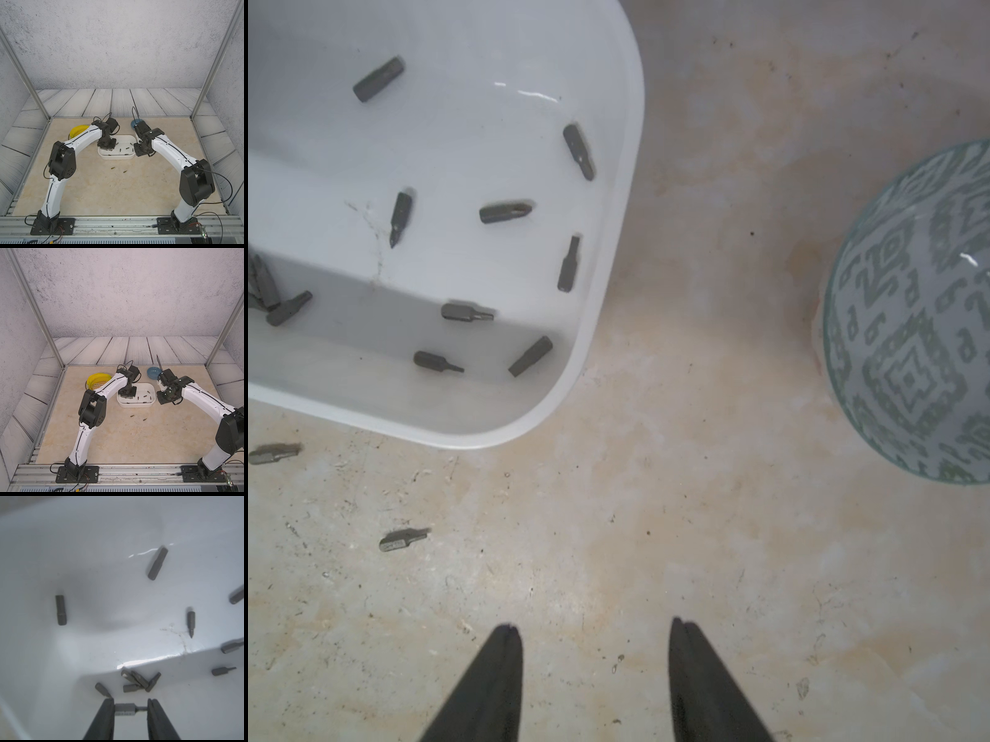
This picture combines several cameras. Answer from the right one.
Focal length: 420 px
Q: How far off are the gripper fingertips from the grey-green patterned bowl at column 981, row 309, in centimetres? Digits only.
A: 22
